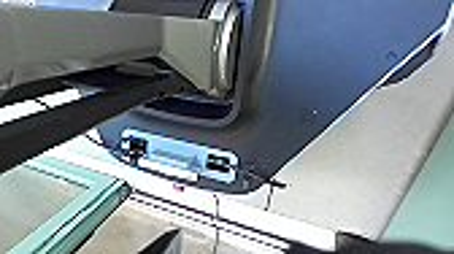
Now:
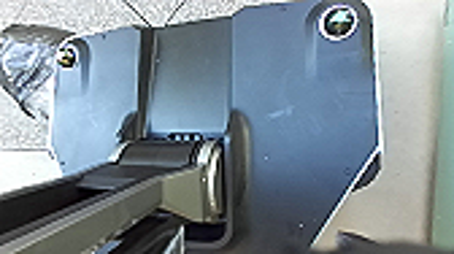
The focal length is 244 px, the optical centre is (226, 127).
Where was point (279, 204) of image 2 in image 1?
[297, 87]
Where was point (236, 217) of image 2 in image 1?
[245, 96]
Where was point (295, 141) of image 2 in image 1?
[335, 12]
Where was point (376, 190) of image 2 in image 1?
[397, 96]
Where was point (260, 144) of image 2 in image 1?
[289, 12]
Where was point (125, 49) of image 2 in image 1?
out of view
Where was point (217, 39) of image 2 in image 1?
out of view
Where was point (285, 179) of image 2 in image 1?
[310, 60]
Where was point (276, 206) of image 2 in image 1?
[293, 90]
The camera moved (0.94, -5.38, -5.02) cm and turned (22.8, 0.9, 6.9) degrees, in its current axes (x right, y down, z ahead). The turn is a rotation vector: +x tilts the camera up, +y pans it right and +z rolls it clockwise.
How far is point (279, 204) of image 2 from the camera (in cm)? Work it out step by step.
In image 1: (297, 87)
Lens distortion: small
With the camera's turn undone = (297, 87) rotated by (-22.8, -0.9, -6.9) degrees = (294, 177)
Disparity in y = 177 − 204 = -27 px
Pixels from centre = 177 − 127 = 50 px
Depth = (focal length × move down − pixels from centre × move ahead) ÷ disparity = (244 × (-5.38) − 50 × (-5.02)) ÷ (-27) = (-1312.72 − (-251)) ÷ (-27) = -1061.72 ÷ (-27) = 39.3 cm
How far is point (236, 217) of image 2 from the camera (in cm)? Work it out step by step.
In image 1: (245, 96)
Lens distortion: small
With the camera's turn undone = (245, 96) rotated by (-22.8, -0.9, -6.9) degrees = (244, 193)
Disparity in y = 193 − 217 = -24 px
Pixels from centre = 193 − 127 = 66 px
Depth = (focal length × move down − pixels from centre × move ahead) ÷ disparity = (244 × (-5.38) − 66 × (-5.02)) ÷ (-24) = (-1312.72 − (-331.32)) ÷ (-24) = -981.4 ÷ (-24) = 40.9 cm
